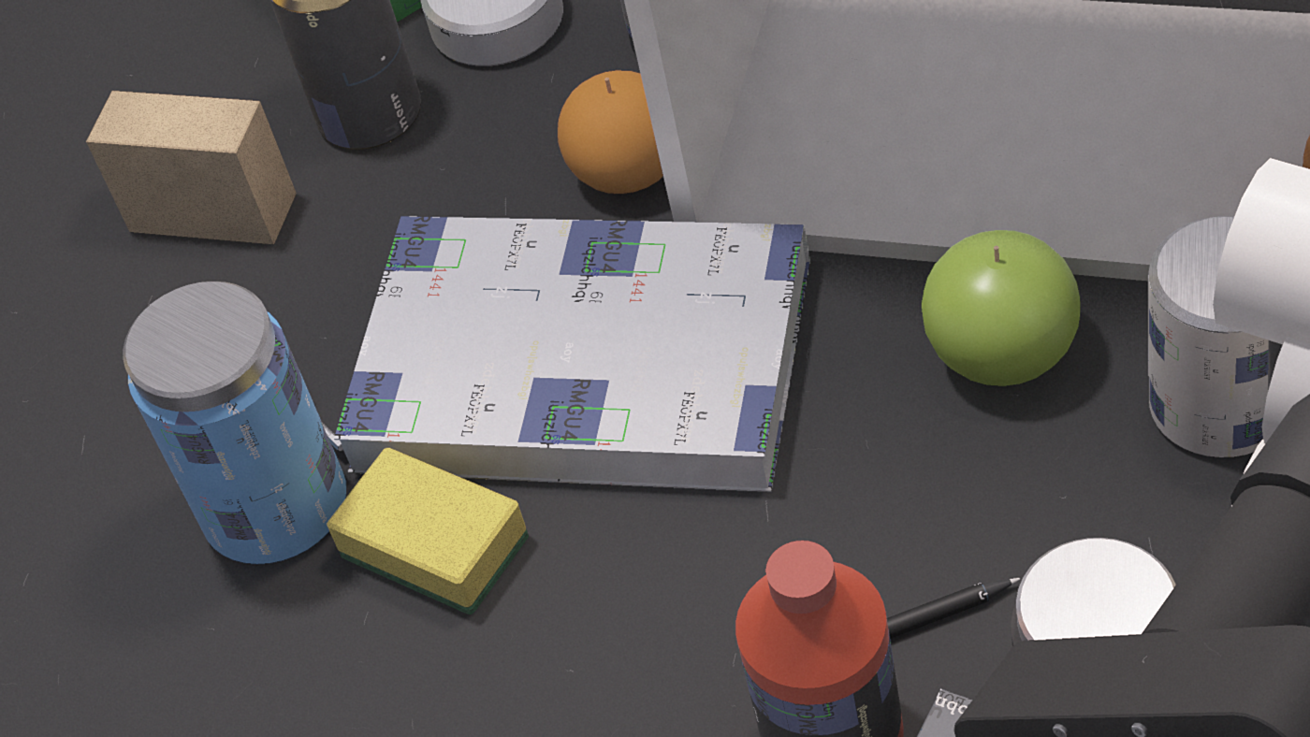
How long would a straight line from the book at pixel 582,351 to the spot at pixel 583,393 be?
3 centimeters
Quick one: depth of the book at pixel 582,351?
134 centimeters
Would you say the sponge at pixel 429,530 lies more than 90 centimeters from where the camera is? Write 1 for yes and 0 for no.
1
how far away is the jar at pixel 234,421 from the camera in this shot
122 centimeters
